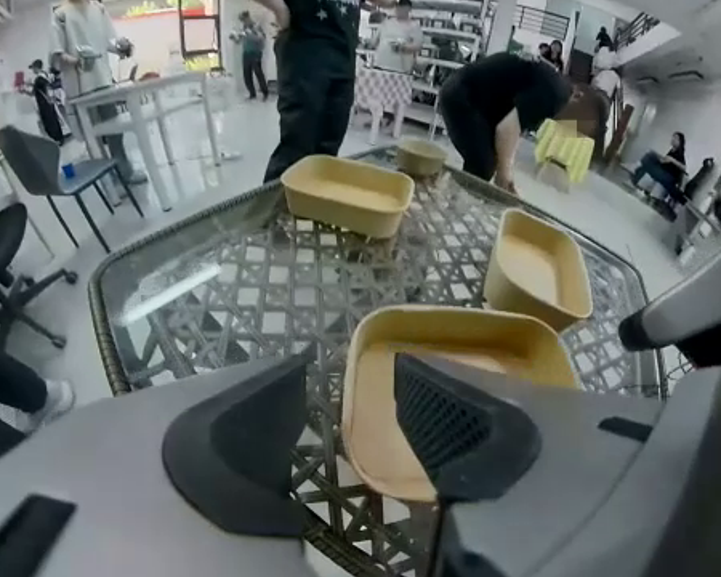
Q1. The spot at pixel (241,217) and the table located at (441,263): distance?
A1. That's roughly 10.5 inches.

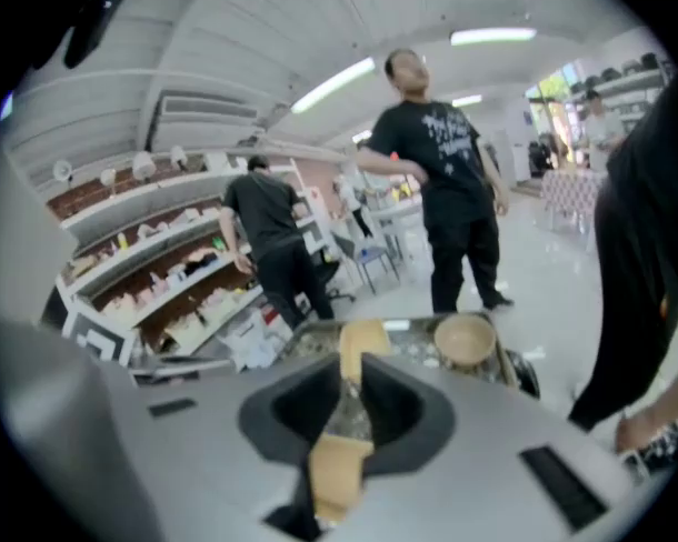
Q2. The spot at pixel (435,292) and the bowl located at (465,340): distance?
A2. That's roughly 23.9 inches.

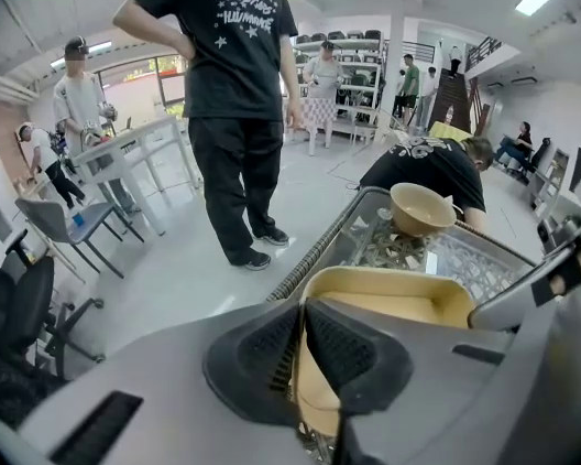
Q3. The spot at pixel (353,109) and the spot at pixel (217,80): distance?
A3. That's roughly 113.2 inches.

